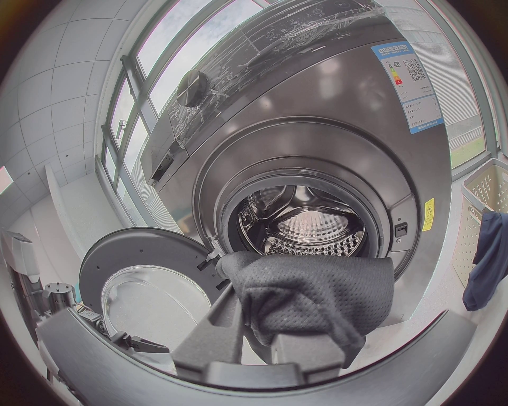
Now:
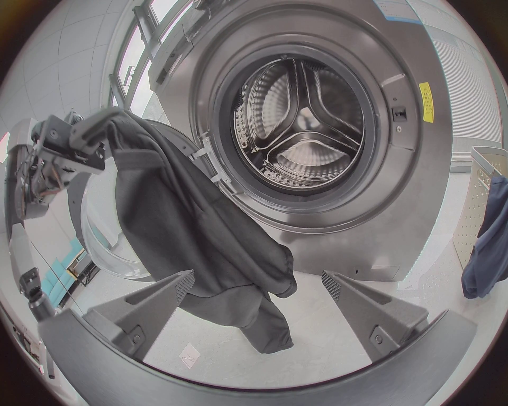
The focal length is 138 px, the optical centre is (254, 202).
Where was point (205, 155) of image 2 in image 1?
[217, 256]
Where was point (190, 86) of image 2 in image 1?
[192, 193]
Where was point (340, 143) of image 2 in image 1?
[338, 210]
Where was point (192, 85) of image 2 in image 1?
[194, 193]
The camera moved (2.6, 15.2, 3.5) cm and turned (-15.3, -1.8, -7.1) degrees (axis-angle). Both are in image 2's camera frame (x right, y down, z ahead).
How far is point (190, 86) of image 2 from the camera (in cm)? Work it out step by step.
Match in image 1: (192, 193)
Lens distortion: too large to triangulate
Depth by eye ~ 23.2 cm
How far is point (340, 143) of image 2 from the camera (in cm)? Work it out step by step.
Match in image 1: (338, 210)
Lens distortion: too large to triangulate
Depth by eye ~ 40.5 cm
